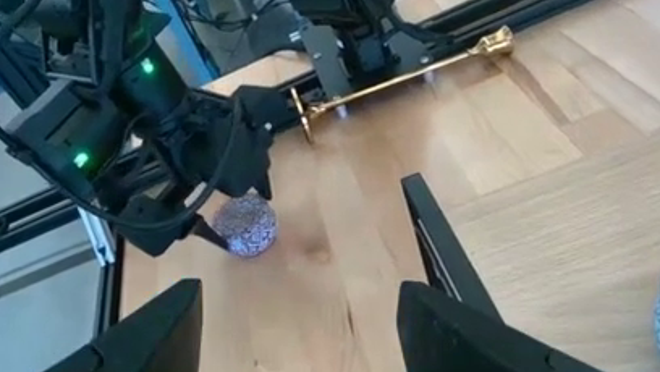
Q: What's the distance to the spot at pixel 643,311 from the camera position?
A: about 23.7 centimetres
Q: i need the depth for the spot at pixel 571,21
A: about 62.8 centimetres
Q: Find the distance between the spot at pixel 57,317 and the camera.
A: about 178.1 centimetres
